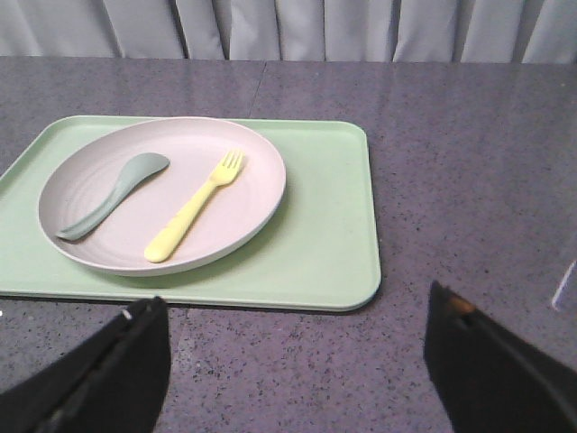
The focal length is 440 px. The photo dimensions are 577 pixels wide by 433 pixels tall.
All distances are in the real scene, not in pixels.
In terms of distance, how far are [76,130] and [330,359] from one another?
419 mm

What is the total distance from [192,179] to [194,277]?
12.9cm

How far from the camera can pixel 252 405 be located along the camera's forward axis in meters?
0.287

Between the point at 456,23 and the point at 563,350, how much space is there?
49.6 cm

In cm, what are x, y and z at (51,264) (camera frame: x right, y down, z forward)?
(-19.8, 5.0, 37.9)

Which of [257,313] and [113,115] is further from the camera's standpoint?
[113,115]

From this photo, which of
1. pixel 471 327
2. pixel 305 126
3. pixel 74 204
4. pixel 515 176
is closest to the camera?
pixel 471 327

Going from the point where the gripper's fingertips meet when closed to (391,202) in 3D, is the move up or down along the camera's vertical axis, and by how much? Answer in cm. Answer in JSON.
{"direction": "up", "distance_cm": 3.5}

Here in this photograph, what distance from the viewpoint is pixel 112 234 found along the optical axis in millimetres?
401

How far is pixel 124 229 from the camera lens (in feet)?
1.329

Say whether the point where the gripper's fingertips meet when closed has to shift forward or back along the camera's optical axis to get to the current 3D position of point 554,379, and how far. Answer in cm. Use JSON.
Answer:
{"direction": "back", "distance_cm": 4.4}

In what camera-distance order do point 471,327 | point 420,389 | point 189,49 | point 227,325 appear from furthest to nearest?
point 189,49 > point 227,325 > point 420,389 > point 471,327

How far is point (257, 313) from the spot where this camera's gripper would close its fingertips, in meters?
0.229

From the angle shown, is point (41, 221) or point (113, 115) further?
point (113, 115)

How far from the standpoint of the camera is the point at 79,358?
8.4 centimetres

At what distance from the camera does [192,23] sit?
2.218ft

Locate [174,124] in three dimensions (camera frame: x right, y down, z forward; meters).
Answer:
(-0.125, -0.091, 0.500)

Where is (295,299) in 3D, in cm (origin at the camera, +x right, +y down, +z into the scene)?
(0.7, 7.1, 33.8)

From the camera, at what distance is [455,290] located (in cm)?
35.2

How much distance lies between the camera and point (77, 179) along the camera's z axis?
0.442 metres

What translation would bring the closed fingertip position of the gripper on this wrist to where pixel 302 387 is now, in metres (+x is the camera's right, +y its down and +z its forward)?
(0.008, 0.088, 0.179)

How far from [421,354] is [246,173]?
244 mm

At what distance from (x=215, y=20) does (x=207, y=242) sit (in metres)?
0.424

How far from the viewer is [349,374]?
0.988ft

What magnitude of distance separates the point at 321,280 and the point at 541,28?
532 millimetres

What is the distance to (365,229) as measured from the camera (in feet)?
1.318
